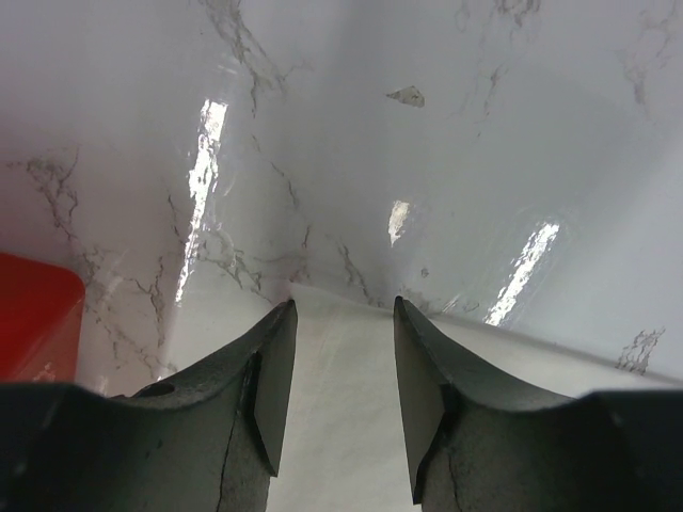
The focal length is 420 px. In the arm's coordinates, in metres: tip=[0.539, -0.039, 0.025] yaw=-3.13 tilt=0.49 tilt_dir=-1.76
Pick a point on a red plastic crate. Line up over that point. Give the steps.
Red plastic crate: pixel (41, 296)
Spot straight below the gripper: (340, 299)
Offset right in the picture ≈ -0.090 m
Offset up in the picture ≈ 0.019 m
Picture right, in the arm's axes = (cos(yaw), sin(yaw)) = (cos(-3.13), sin(-3.13)) = (-1.000, -0.012)
Picture up, in the arm's axes = (-sin(yaw), cos(yaw)) = (0.012, -1.000)
Move = offset right × picture right + offset up × picture up = -0.090 × (-1.000, -0.012) + 0.019 × (0.012, -1.000) = (0.090, -0.018) m
Goal = tip + move = (0.539, -0.039) + (0.090, -0.018) = (0.629, -0.057) m
Distance to move = √(0.090² + (-0.018)²) = 0.092 m
Already lined up (within 0.02 m)? 0.092 ≥ 0.02, so no
